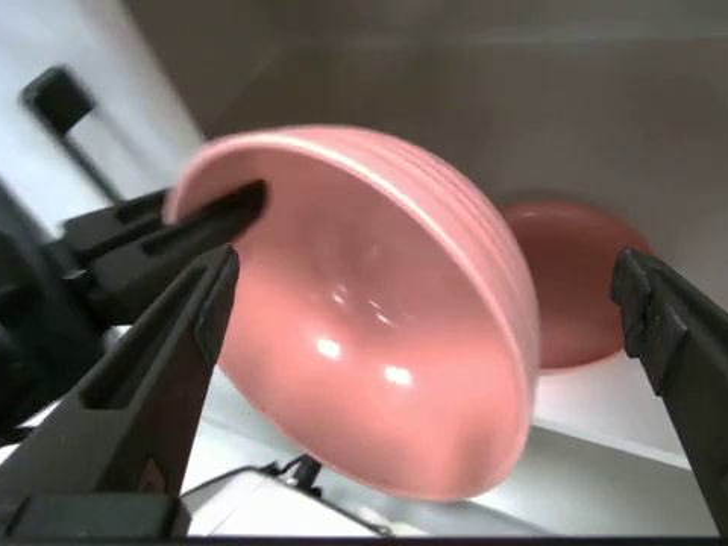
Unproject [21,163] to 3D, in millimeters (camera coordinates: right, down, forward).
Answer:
(-166, -54, 252)

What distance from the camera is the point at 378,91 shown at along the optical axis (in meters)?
0.59

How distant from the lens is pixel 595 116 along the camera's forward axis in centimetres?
46.8

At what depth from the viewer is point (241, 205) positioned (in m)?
0.18

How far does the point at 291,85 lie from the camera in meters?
0.67

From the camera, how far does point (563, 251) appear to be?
0.37 metres

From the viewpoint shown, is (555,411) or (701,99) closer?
(555,411)

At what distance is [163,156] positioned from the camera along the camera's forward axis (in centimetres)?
21.6

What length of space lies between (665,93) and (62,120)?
0.49 meters

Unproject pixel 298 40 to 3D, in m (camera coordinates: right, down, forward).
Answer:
(-0.090, -0.323, 0.698)

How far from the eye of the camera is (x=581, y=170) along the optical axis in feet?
1.43

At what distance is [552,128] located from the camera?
0.48 metres

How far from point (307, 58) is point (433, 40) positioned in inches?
7.19

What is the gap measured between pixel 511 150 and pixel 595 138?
77 mm

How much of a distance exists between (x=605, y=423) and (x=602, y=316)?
7.3 cm

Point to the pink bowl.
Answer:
(382, 349)

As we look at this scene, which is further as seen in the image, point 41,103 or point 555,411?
point 555,411
